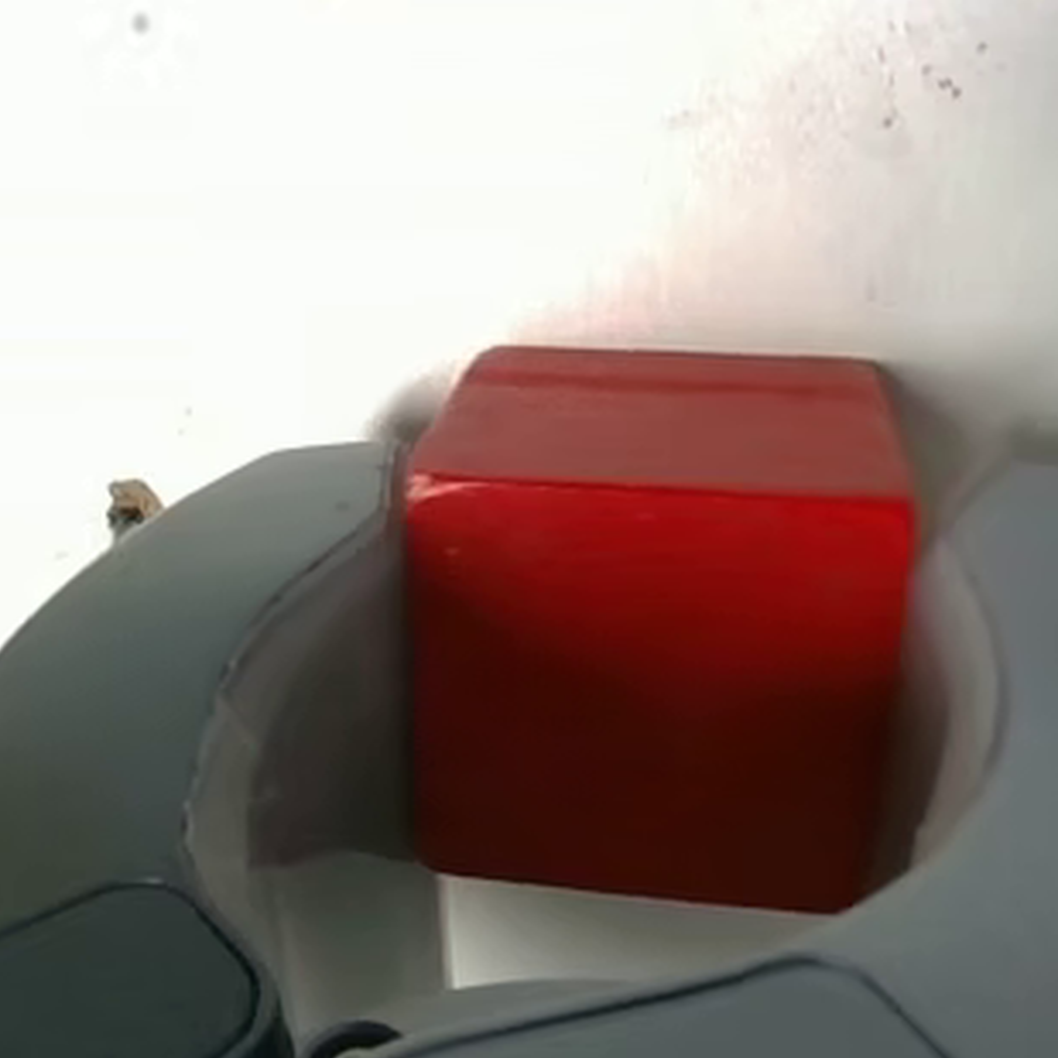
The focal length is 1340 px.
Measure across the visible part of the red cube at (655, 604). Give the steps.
Actual size ≈ 5.3 cm
Endpoints: (643, 895), (666, 354)
Size in pixels = √((666 − 643)² + (895 − 354)²) = 541 px
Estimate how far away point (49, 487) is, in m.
0.163
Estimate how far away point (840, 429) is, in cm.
11.3
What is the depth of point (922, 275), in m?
0.130
